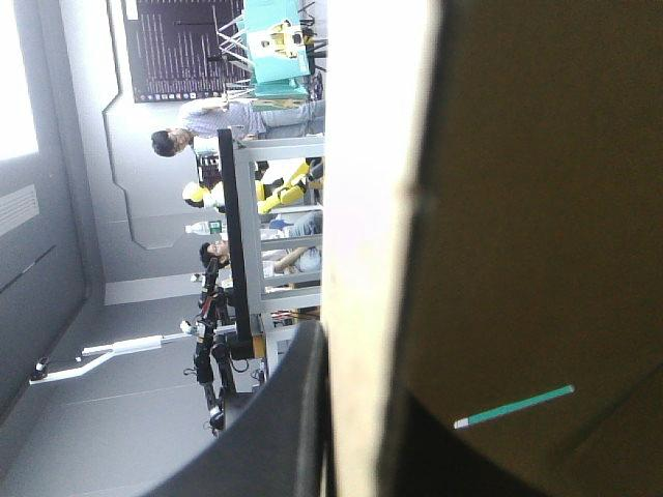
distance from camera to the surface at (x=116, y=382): 14 ft
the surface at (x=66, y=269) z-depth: 17 ft
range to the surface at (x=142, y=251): 19 ft
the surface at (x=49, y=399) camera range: 14 ft
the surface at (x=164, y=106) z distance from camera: 17 ft
